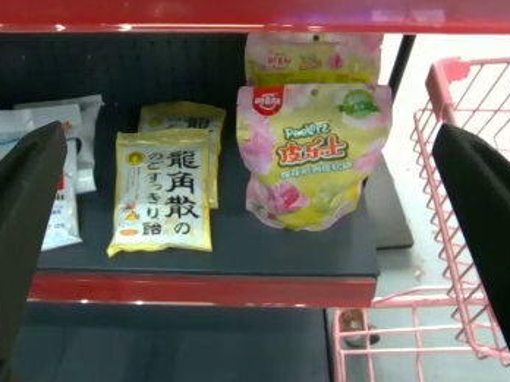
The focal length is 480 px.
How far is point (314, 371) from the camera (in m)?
0.901
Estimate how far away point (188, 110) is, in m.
0.729
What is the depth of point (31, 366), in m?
0.908
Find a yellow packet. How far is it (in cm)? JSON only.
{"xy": [161, 157], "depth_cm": 66.4}
